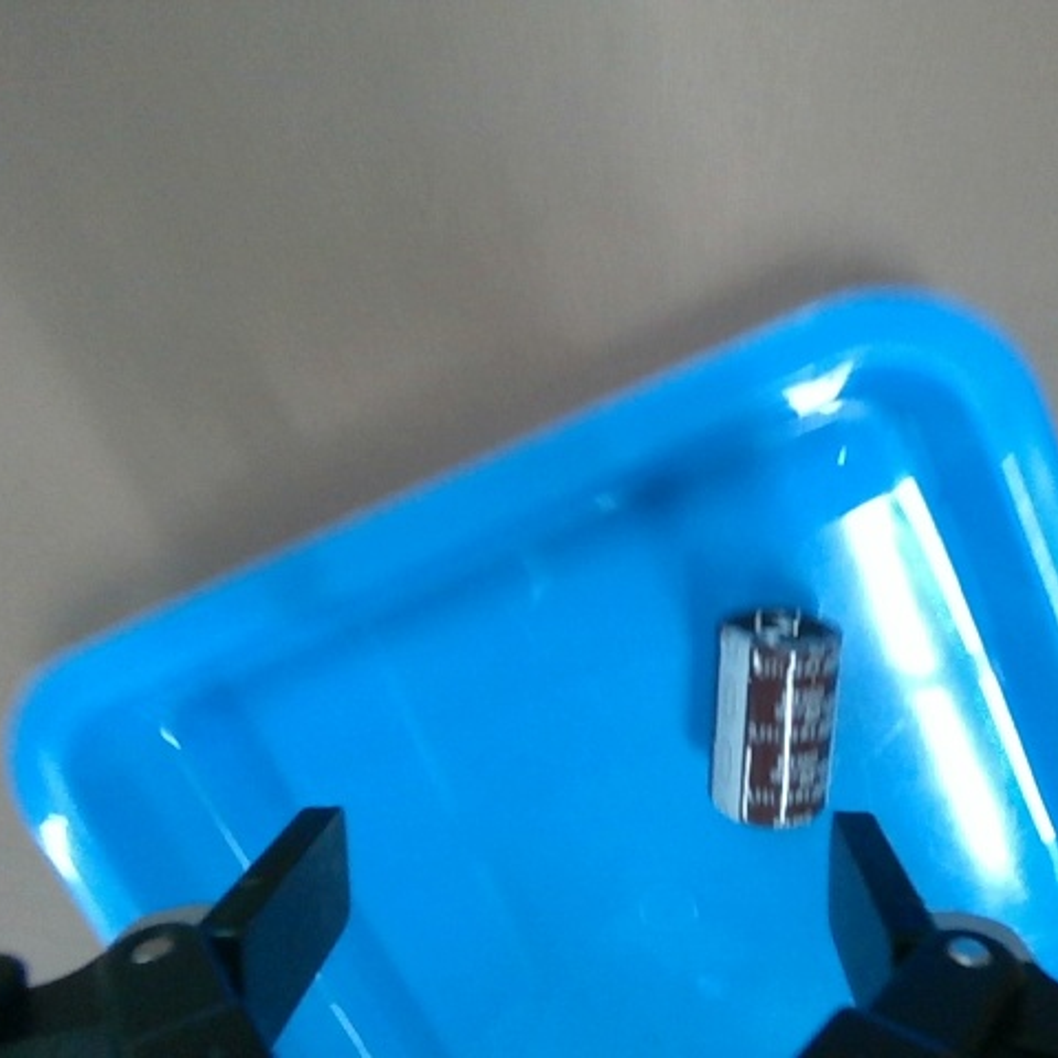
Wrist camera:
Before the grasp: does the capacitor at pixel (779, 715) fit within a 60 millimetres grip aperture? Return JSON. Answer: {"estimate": true}
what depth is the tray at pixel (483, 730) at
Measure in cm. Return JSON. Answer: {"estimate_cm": 23.0}
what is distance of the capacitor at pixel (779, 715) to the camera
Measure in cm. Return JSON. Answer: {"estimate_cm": 19.6}
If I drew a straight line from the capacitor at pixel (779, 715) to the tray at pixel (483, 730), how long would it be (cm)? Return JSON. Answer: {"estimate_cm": 8.3}
